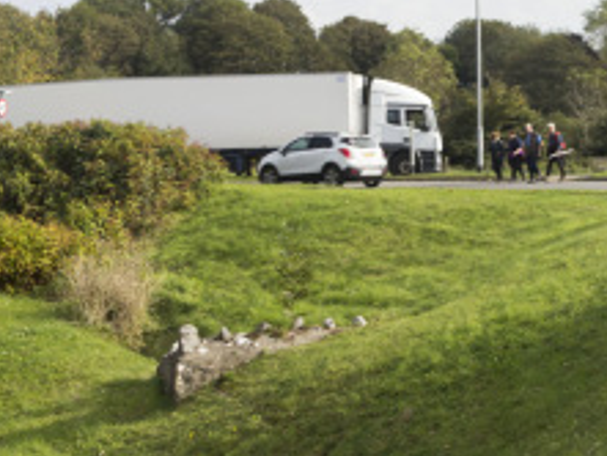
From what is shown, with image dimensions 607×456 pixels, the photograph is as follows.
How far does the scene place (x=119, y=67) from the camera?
80481mm

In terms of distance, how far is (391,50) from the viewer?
71.6 meters

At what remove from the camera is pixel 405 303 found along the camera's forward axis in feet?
57.8

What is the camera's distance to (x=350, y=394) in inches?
494

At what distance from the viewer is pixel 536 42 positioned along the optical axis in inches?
2698

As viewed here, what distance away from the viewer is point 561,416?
9.81 metres

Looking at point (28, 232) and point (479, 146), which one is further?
point (479, 146)

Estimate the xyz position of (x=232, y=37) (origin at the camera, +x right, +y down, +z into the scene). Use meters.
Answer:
(-4.09, -11.39, 73.47)

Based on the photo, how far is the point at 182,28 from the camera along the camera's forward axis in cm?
8161

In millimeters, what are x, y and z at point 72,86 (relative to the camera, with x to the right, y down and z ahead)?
(-7498, -4648, 41088)

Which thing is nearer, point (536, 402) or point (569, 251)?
point (536, 402)

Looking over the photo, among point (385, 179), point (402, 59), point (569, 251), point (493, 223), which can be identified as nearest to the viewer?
point (569, 251)

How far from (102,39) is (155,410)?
7046 centimetres

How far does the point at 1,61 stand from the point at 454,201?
144ft

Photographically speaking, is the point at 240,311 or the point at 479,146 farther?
the point at 479,146

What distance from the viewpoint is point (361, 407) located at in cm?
1216

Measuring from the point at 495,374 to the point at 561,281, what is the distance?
3.20 meters

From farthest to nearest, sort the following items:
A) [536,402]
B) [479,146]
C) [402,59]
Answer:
1. [402,59]
2. [479,146]
3. [536,402]

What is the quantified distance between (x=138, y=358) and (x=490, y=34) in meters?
64.0

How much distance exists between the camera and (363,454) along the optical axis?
439 inches

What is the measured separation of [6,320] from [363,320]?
5.78 meters

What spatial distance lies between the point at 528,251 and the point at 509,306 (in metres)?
5.18

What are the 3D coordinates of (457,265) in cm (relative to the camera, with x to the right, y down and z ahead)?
(253, 60, 1950)
